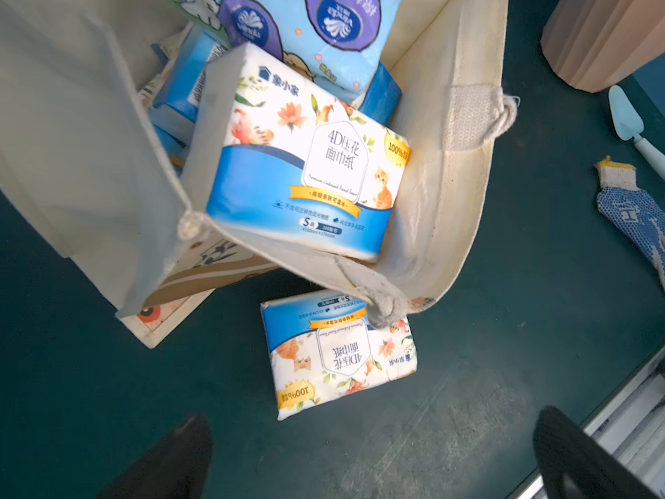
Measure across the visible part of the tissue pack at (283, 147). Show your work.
Physical span ≈ 12.0 cm
Edges: (198, 122), (399, 183)
Span in the image = √((399 - 198)² + (183 - 122)²) = 210 px
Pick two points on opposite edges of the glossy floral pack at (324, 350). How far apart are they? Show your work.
Physical span ≈ 12.2 cm
Edges: (270, 361), (410, 333)
Span in the image = √((410 - 270)² + (361 - 333)²) = 143 px
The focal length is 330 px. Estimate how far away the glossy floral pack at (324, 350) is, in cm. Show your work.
Depth = focal length · physical span / span in the image = 330 · 12.2 / 143 = 28.2 cm
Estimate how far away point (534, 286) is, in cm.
42.7
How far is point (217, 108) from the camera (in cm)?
15.7
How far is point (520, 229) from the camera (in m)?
0.448
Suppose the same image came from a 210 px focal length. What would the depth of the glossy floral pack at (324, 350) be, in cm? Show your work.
Depth = focal length · physical span / span in the image = 210 · 12.2 / 143 = 17.9 cm
